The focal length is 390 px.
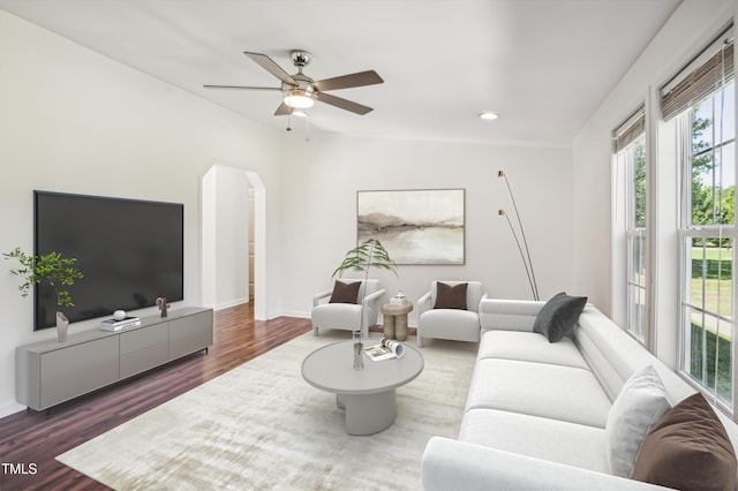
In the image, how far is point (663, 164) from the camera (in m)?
2.24

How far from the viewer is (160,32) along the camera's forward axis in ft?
9.66

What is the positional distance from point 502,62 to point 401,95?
3.75ft

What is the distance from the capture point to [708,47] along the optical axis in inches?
69.3

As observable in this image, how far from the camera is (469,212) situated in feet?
17.6

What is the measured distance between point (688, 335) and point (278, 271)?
515 centimetres

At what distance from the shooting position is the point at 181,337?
392 centimetres

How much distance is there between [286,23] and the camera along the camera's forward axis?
2.58 meters

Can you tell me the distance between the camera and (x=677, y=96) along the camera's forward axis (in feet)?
6.80

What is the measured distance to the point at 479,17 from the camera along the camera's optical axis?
2199 millimetres

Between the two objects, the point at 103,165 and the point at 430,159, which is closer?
the point at 103,165

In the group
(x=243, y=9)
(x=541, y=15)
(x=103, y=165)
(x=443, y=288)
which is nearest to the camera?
(x=541, y=15)

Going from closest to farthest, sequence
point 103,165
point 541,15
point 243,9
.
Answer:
point 541,15
point 243,9
point 103,165

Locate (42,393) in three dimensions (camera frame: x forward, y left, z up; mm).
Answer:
(2748, 2318, -1051)

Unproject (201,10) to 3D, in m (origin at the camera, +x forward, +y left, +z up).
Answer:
(2.55, 1.10, 1.54)

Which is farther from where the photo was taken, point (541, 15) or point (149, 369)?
point (149, 369)

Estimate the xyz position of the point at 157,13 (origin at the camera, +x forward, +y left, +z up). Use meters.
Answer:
(2.65, 1.45, 1.59)

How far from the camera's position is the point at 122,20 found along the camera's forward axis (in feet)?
9.16

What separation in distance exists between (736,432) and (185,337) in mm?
4110

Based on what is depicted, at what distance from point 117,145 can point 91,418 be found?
235cm

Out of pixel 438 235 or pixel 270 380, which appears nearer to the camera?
pixel 270 380

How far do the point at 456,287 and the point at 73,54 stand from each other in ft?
14.7

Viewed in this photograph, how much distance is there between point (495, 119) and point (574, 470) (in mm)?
3645
